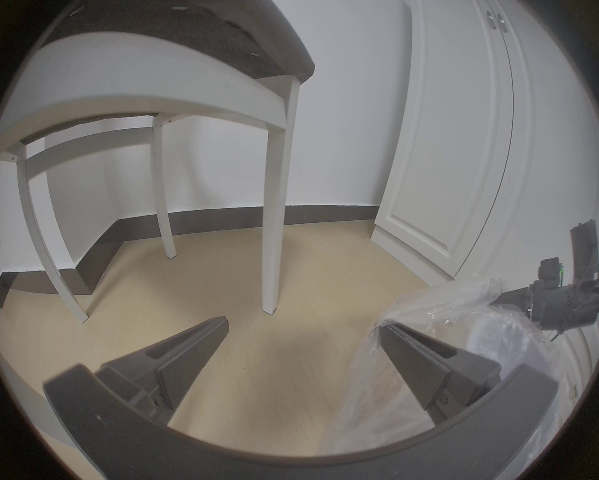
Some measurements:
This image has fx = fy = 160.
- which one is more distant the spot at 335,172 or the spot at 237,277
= spot at 335,172
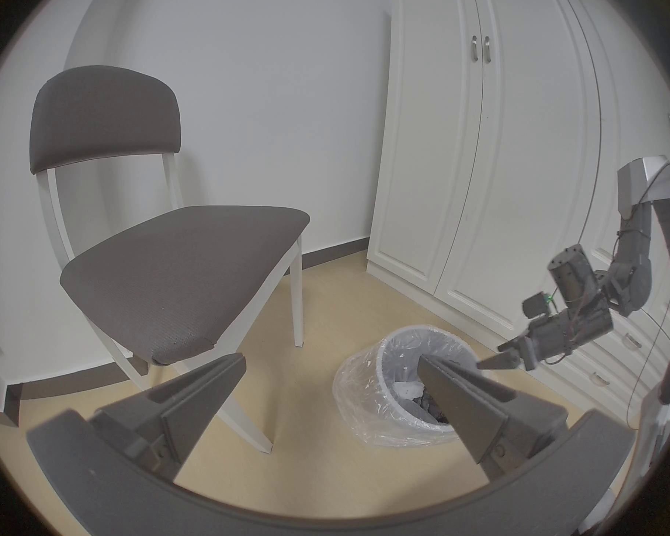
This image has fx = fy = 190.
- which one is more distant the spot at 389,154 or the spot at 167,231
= spot at 389,154
